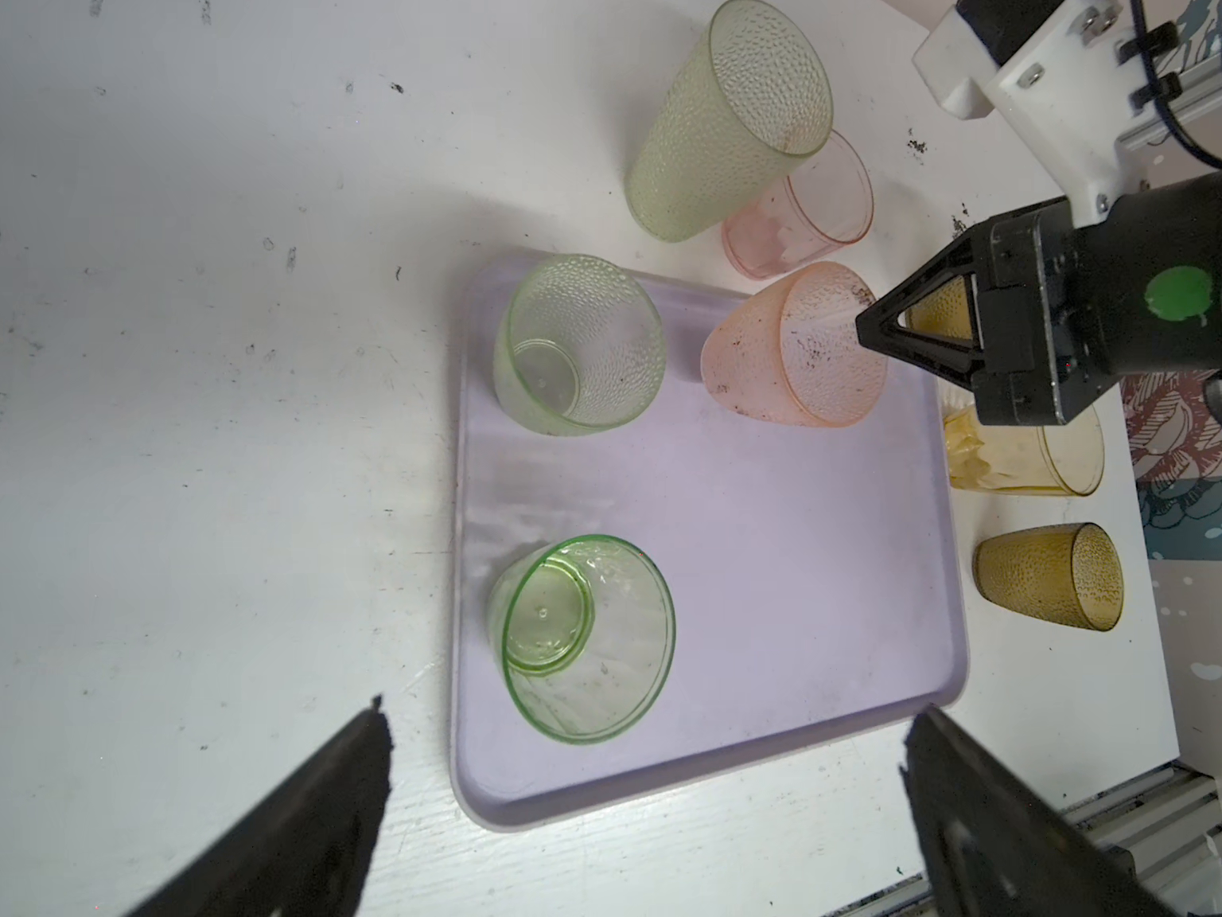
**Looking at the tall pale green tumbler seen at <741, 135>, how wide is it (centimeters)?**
7.2 centimeters wide.

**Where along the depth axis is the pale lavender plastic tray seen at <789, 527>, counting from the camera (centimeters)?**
36.6 centimeters.

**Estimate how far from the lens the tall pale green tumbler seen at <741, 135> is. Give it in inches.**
That's 10.0 inches.

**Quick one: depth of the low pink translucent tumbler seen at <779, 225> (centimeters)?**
The camera is 33.1 centimeters from the low pink translucent tumbler seen at <779, 225>.

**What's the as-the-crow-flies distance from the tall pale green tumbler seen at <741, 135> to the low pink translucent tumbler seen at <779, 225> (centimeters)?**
It comes to 8.5 centimeters.

